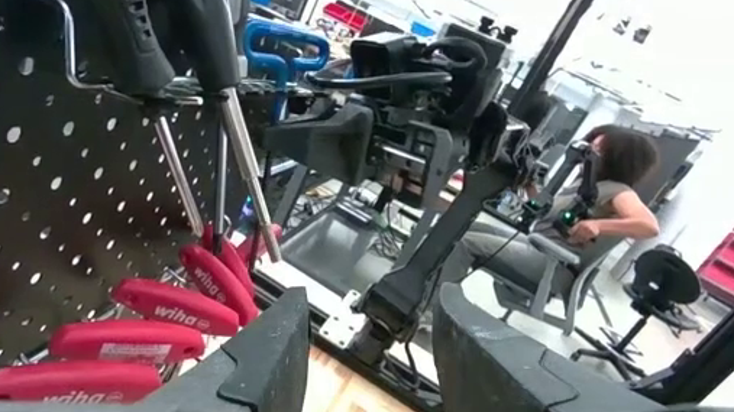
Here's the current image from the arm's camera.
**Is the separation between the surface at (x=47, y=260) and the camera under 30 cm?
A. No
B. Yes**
B.

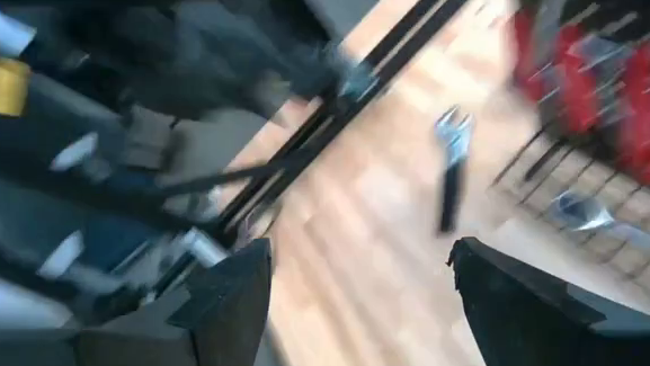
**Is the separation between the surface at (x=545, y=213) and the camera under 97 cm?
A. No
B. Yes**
B.

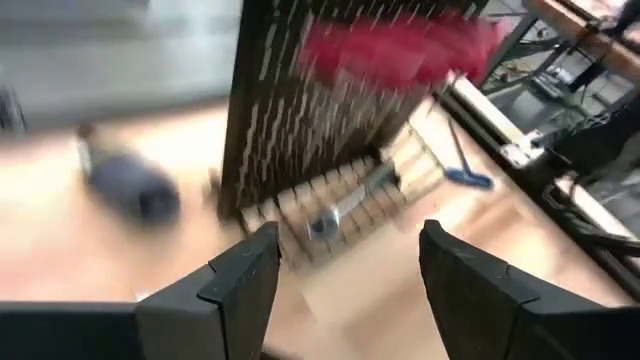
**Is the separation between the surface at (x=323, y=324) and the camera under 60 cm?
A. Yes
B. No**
A.

